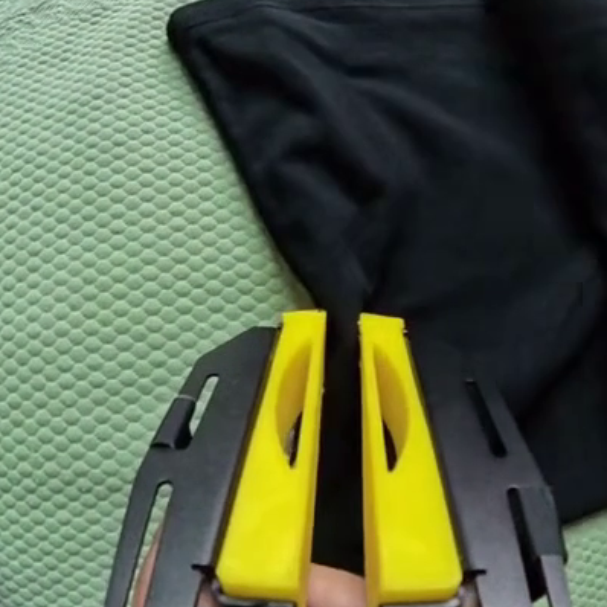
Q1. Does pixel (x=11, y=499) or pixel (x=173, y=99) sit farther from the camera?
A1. Pixel (x=173, y=99) lies farther out.

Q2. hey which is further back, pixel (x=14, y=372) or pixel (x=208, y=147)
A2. Pixel (x=208, y=147) is deeper.

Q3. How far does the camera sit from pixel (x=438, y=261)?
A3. Around 205mm.

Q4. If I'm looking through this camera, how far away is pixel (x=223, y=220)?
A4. Around 201mm.

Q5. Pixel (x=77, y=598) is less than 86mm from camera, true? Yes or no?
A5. no

